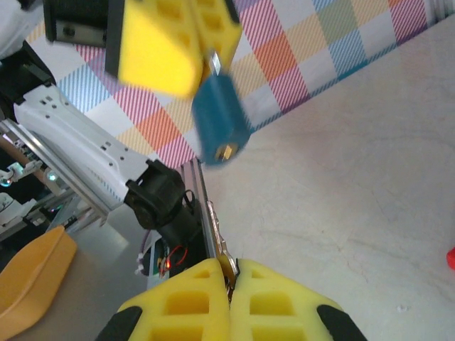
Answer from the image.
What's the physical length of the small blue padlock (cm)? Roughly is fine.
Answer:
~4 centimetres
